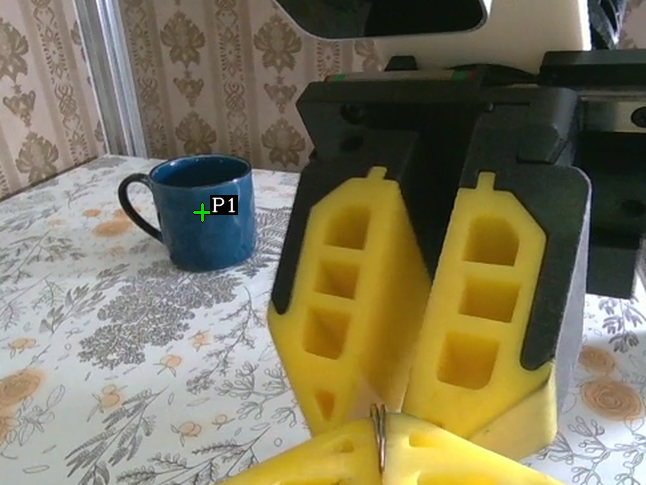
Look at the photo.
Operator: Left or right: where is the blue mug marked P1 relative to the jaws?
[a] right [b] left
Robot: [b] left
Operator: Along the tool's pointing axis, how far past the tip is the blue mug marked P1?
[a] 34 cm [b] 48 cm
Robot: [a] 34 cm
